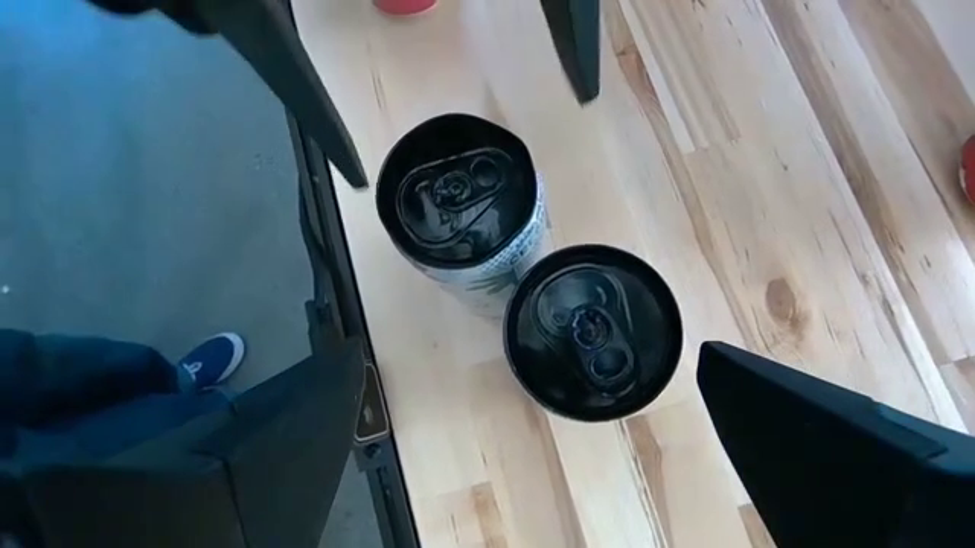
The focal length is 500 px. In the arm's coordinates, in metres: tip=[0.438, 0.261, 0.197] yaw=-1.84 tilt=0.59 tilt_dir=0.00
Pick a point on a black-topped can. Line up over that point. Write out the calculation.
Black-topped can: pixel (594, 334)
Where the gripper would land: (555, 363)
Offset right in the picture ≈ 0.012 m
Offset up in the picture ≈ 0.010 m
Picture right, in the arm's axes = (cos(yaw), sin(yaw)) = (cos(-1.84), sin(-1.84)) = (-0.266, -0.964)
Picture up, in the arm's axes = (-sin(yaw), cos(yaw)) = (0.964, -0.266)
Move = offset right · picture right + offset up · picture up = 0.012 · (-0.266, -0.964) + 0.010 · (0.964, -0.266) = (0.006, -0.014) m
Goal = tip + move = (0.438, 0.261) + (0.006, -0.014) = (0.444, 0.247) m
Distance to move = √(0.006² + (-0.014)²) = 0.015 m
Already lined up (within 0.02 m)? 0.015 < 0.02, so yes
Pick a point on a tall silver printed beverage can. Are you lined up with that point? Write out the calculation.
Tall silver printed beverage can: pixel (459, 187)
Where the gripper would land: (555, 363)
Offset right in the picture ≈ -0.030 m
Offset up in the picture ≈ 0.057 m
Picture right, in the arm's axes = (cos(yaw), sin(yaw)) = (cos(-1.84), sin(-1.84)) = (-0.266, -0.964)
Picture up, in the arm's axes = (-sin(yaw), cos(yaw)) = (0.964, -0.266)
Move = offset right · picture right + offset up · picture up = -0.030 · (-0.266, -0.964) + 0.057 · (0.964, -0.266) = (0.063, 0.014) m
Goal = tip + move = (0.438, 0.261) + (0.063, 0.014) = (0.501, 0.275) m
Distance to move = √(0.063² + 0.014²) = 0.065 m
Lined up (within 0.02 m)? 0.065 ≥ 0.02, so no
